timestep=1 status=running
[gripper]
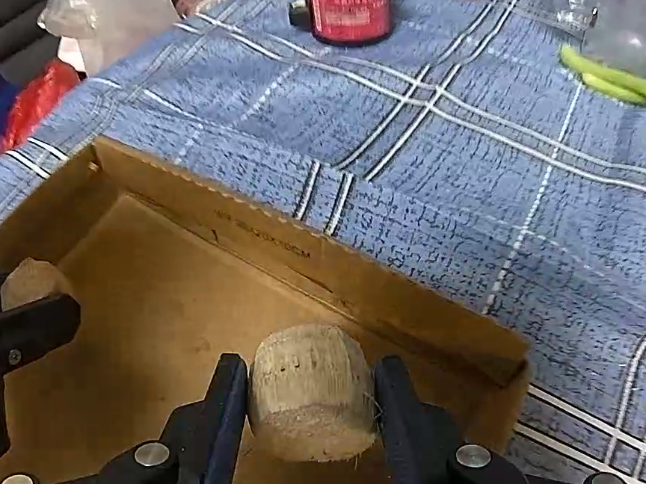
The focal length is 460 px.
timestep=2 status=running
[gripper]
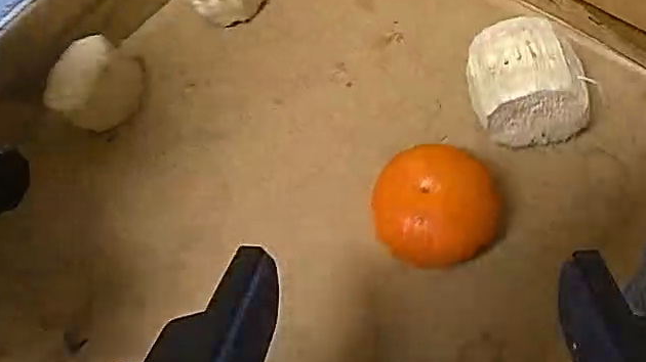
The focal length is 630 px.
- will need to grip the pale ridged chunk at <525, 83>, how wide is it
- 3 centimetres.
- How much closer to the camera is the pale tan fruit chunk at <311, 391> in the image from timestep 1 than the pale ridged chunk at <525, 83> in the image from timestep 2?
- 7 centimetres.
